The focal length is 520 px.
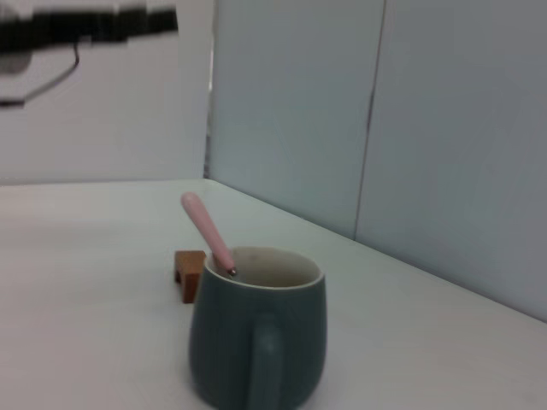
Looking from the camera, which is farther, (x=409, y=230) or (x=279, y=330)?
(x=409, y=230)

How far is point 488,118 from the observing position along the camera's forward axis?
56.3cm

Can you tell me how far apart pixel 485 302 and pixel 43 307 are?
0.439m

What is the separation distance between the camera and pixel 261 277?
0.381 meters

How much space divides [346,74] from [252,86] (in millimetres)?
229

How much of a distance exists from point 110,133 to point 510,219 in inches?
25.97

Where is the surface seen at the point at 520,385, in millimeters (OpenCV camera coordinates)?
(187, 139, 405)

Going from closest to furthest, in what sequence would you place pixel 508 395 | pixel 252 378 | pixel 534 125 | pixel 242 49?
pixel 252 378 → pixel 508 395 → pixel 534 125 → pixel 242 49

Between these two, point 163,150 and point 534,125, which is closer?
point 534,125

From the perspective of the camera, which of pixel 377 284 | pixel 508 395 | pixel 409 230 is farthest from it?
pixel 409 230

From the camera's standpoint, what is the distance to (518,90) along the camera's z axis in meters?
0.534

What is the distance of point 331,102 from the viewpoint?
2.473 ft

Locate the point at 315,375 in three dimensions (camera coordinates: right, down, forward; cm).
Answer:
(2.4, 10.9, 33.6)

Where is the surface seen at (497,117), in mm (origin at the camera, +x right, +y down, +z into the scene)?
(232, -94, 554)

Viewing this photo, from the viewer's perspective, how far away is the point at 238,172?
3.165 feet

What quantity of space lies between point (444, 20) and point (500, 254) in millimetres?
271

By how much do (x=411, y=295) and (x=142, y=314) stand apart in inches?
11.16

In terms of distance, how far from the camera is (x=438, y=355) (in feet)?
1.433

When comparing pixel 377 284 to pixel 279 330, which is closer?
pixel 279 330

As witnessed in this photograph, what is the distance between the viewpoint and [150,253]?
1.965 ft

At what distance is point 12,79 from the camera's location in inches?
31.21

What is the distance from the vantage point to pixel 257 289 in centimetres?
30.7

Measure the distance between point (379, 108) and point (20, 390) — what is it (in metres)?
0.522
